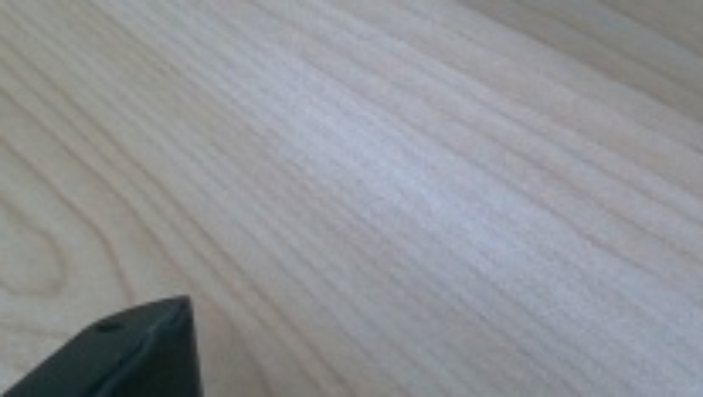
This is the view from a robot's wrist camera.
<question>How far apart are pixel (x=388, y=246) and pixel (x=691, y=150) in real space, point to point?
[1] 114 mm
[2] 53 mm</question>
<answer>[2] 53 mm</answer>
<question>Could you work out the distance between pixel (x=385, y=388) and pixel (x=657, y=191)?
[1] 35 mm
[2] 54 mm</question>
<answer>[2] 54 mm</answer>
<question>Judging from the image, how far is pixel (x=18, y=361) from pixel (x=565, y=72)?
[1] 198 mm
[2] 99 mm</question>
<answer>[2] 99 mm</answer>
<question>From the camera, how far is pixel (x=606, y=286)?
[1] 106 mm
[2] 68 mm</question>
<answer>[1] 106 mm</answer>
<question>distance from camera to pixel (x=565, y=72)?
[1] 282 mm
[2] 130 mm</question>
<answer>[2] 130 mm</answer>
<question>Taking 60 mm as the threshold, is pixel (x=657, y=191) beyond it from the camera?
[1] Yes
[2] No</question>
<answer>[1] Yes</answer>
<question>Can you tell how far pixel (x=388, y=246) is from the camera?
[1] 114 mm
[2] 177 mm</question>
<answer>[1] 114 mm</answer>
<question>If I'm looking through this camera, how far away is pixel (x=385, y=388)?
[1] 210 mm
[2] 49 mm
[3] 24 mm
[4] 102 mm</question>
<answer>[4] 102 mm</answer>
